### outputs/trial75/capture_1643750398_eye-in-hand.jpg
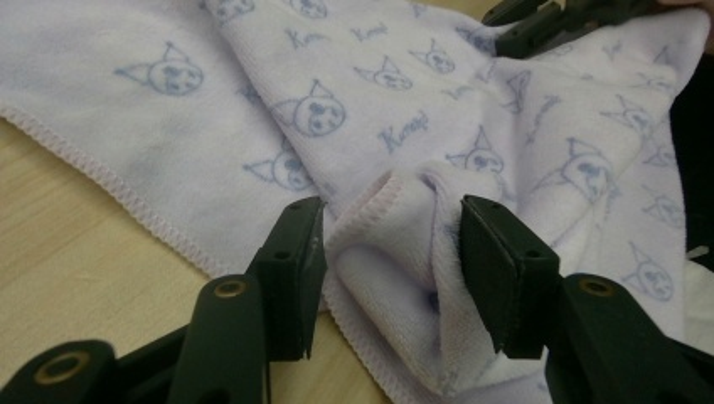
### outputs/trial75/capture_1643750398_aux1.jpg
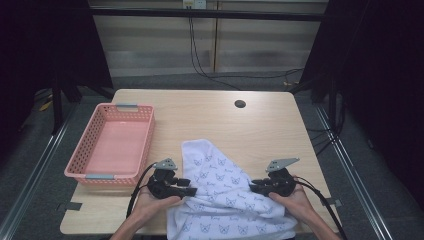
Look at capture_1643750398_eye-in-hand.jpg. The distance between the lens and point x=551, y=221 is 11.8 centimeters.
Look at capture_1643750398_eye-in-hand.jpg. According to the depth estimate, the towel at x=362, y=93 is 14.4 centimeters from the camera.
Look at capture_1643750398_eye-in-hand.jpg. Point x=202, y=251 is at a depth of 10.9 centimeters.
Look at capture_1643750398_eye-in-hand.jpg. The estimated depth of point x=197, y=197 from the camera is 11.8 centimeters.
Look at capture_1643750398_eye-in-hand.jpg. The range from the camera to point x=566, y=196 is 12.4 centimeters.
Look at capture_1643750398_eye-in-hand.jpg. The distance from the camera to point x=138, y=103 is 12.3 centimeters.
